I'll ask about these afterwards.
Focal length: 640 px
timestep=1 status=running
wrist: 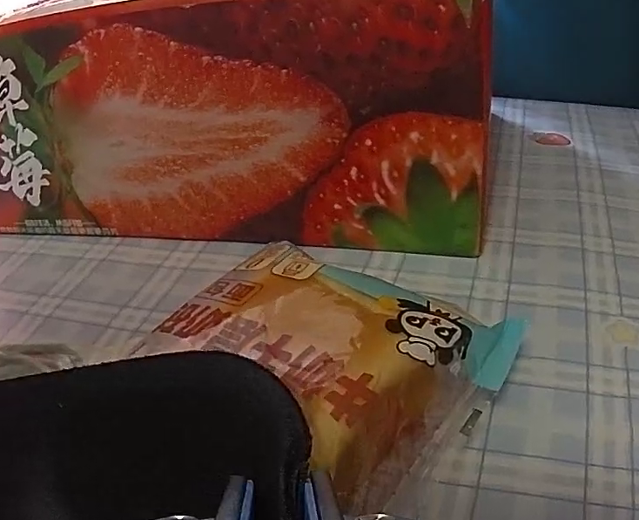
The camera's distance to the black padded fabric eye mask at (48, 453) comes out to 16.2 cm.
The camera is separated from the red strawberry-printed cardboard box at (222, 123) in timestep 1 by 29.7 cm.
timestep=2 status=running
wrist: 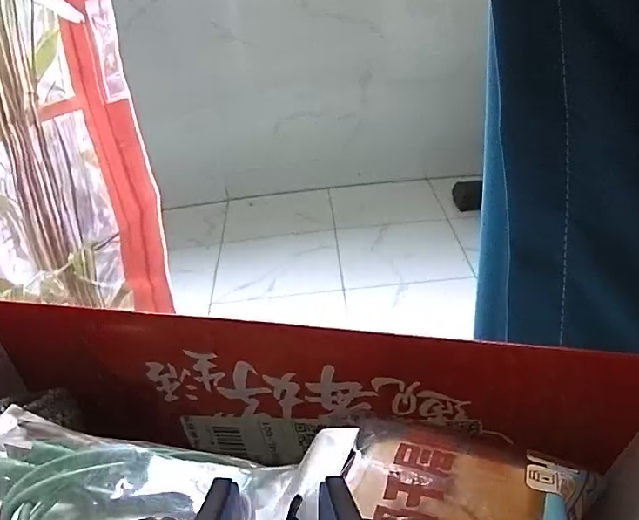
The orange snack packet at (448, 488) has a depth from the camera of 18.0 cm.
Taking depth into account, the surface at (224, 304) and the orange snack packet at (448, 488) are 133.9 cm apart.
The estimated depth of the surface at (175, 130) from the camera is 191.7 cm.
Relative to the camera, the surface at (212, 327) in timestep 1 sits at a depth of 21.0 cm.
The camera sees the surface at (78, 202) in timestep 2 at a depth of 79.2 cm.
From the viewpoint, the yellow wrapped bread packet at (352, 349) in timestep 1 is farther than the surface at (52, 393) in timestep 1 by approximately 2.6 cm.
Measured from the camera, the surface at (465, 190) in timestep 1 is 28.6 cm away.
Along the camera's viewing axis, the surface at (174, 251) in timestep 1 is 33.5 cm out.
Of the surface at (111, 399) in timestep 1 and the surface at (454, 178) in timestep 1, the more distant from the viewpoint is the surface at (454, 178) in timestep 1.
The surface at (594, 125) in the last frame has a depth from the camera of 26.1 cm.
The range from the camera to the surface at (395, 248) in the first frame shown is 31.2 cm.
